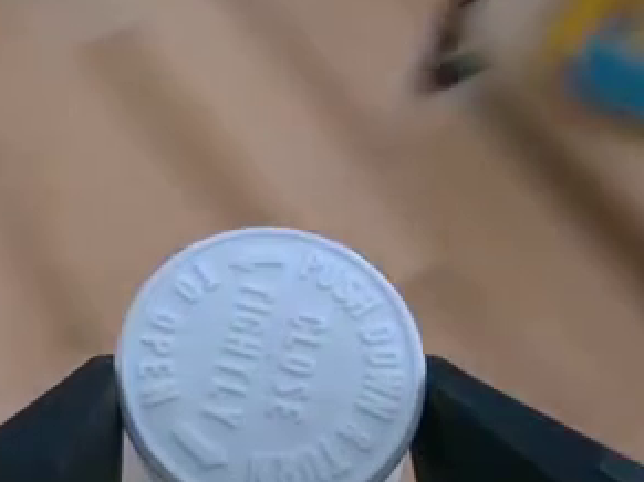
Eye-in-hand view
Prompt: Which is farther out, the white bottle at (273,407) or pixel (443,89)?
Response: pixel (443,89)

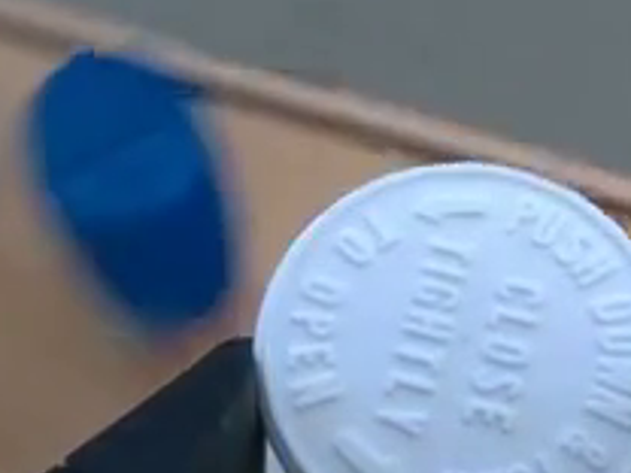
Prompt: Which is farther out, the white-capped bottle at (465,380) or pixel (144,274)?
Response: pixel (144,274)

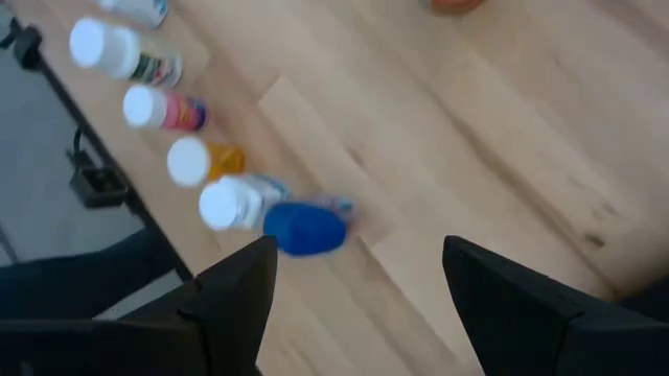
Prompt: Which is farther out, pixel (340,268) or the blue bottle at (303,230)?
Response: pixel (340,268)

